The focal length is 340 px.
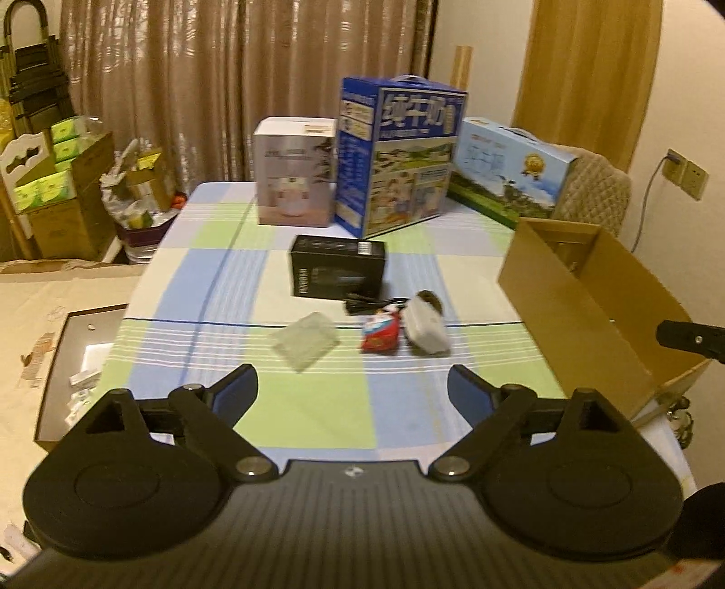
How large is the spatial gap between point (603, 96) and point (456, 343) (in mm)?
853

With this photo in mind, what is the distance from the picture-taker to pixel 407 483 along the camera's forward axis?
2.19 inches

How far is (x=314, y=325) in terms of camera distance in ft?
1.423

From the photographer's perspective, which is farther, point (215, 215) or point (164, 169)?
point (164, 169)

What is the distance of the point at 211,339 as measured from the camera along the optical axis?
407 mm

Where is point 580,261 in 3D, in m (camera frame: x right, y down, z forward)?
(0.437, -0.051, 0.546)

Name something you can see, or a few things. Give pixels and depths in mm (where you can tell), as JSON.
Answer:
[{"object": "red snack packet", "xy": [379, 333], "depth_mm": 396}, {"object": "white carton", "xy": [293, 172], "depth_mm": 548}, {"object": "worktop", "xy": [227, 254], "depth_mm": 539}, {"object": "clear plastic case", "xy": [306, 342]}, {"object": "tall blue milk carton", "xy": [399, 154], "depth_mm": 529}, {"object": "light blue gift box", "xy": [512, 170], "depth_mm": 637}]

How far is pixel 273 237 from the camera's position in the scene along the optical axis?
585 mm

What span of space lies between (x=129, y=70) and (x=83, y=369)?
1.424m

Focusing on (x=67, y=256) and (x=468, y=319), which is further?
(x=67, y=256)

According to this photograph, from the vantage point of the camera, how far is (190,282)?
480 millimetres

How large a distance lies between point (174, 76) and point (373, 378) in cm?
157.9

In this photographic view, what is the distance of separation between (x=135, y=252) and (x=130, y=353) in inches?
33.34

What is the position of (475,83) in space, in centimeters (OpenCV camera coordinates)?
(38.4, -64.5, 87.7)

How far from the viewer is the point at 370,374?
391 millimetres

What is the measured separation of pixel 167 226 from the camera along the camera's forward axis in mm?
1031

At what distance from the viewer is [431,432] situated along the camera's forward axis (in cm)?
33.5

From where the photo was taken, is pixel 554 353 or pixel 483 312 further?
pixel 483 312
